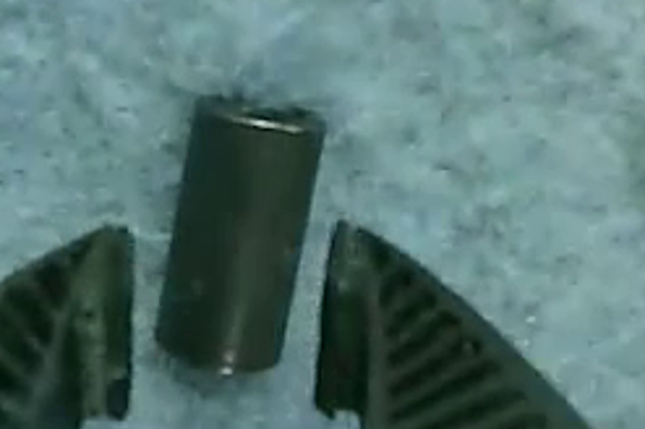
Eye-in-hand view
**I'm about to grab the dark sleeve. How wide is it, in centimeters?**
Something like 1.7 centimetres.

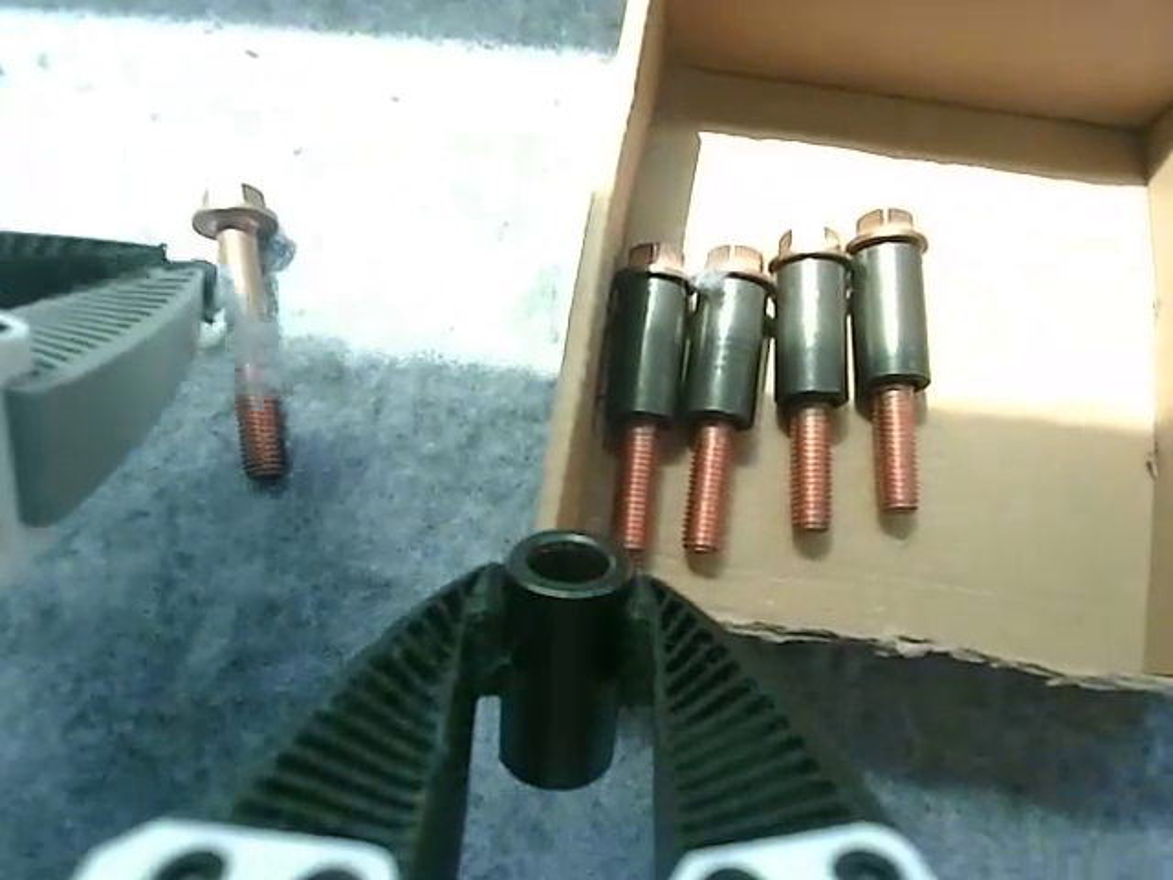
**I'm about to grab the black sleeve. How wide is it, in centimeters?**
Something like 1.5 centimetres.

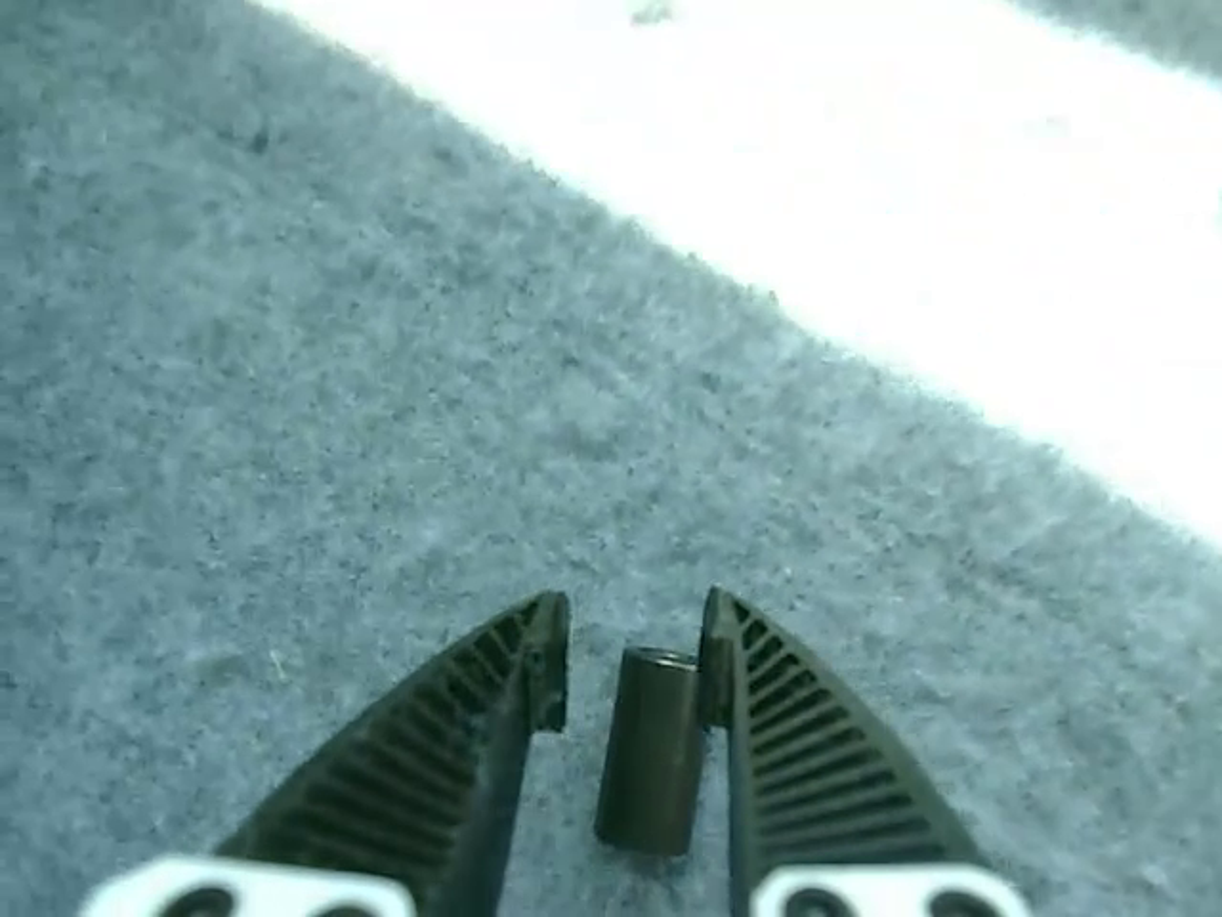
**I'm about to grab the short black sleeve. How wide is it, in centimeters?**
Something like 1.7 centimetres.

